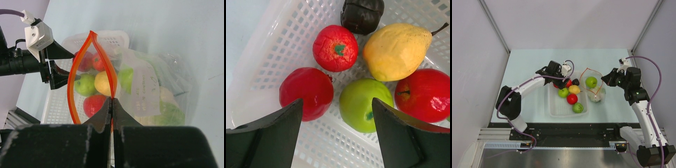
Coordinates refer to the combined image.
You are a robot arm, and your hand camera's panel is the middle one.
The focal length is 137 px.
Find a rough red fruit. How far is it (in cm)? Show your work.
Location: (335, 48)
Endpoints: (326, 69), (346, 28)
Span in pixels = sqrt((346 - 326)**2 + (69 - 28)**2) = 46 px
True span ~ 5.8 cm
Distance from the camera = focal length * true span / span in pixels = 137 * 5.8 / 46 = 17.3 cm
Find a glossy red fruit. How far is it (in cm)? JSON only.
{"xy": [307, 92], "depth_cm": 16.5}
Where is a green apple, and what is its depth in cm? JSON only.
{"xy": [366, 105], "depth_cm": 16.8}
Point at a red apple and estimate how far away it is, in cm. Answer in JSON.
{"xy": [423, 95], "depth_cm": 17.4}
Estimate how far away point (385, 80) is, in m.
0.185
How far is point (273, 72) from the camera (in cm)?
17.0
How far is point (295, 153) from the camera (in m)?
0.173
